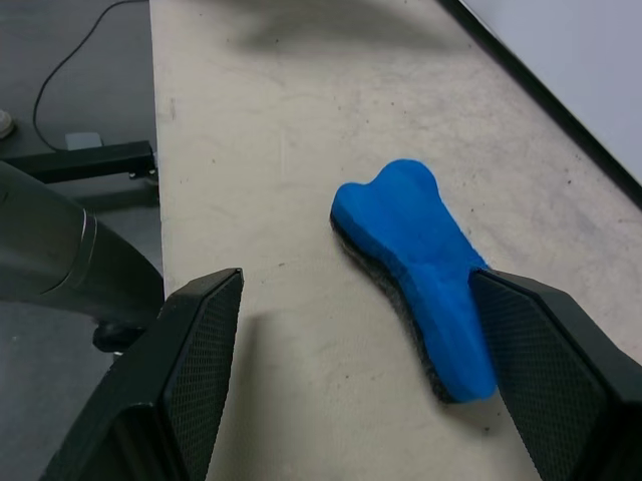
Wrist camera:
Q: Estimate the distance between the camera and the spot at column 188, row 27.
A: about 17.9 centimetres
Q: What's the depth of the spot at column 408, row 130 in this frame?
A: about 17.0 centimetres
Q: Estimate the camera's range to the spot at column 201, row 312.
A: about 7.3 centimetres
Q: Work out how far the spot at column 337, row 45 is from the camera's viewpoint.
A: about 19.1 centimetres
